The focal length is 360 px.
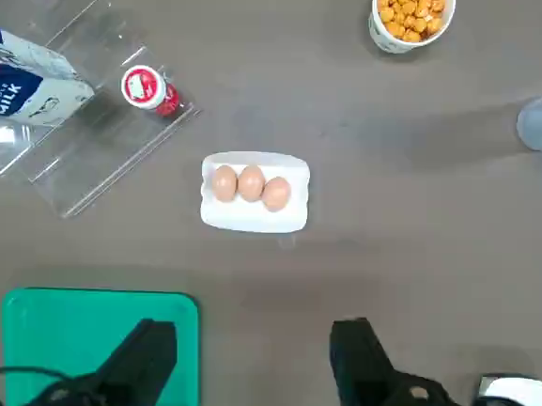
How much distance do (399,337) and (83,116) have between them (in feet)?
2.16

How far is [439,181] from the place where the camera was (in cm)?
60.2

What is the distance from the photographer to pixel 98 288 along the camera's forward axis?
634 millimetres

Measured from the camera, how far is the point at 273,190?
57.7 cm

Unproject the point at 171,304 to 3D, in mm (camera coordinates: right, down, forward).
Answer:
(-170, 173, 618)

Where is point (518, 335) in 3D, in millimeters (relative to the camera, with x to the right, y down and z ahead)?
(440, 234, 623)

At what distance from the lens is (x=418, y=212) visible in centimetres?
60.8

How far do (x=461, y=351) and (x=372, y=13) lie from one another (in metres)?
0.58

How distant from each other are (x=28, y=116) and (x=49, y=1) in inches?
10.76

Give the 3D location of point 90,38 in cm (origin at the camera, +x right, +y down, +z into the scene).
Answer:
(-29.0, -26.5, 59.2)

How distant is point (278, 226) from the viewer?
602 mm

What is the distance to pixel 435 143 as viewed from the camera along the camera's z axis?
1.957ft

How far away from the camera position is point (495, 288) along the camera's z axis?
2.022ft

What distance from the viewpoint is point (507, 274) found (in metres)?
0.61

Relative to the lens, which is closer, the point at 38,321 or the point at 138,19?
the point at 138,19

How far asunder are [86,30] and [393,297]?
672mm

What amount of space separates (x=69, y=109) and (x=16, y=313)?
0.38 metres

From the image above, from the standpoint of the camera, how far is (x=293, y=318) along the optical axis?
62.9 cm

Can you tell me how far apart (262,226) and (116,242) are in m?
0.25
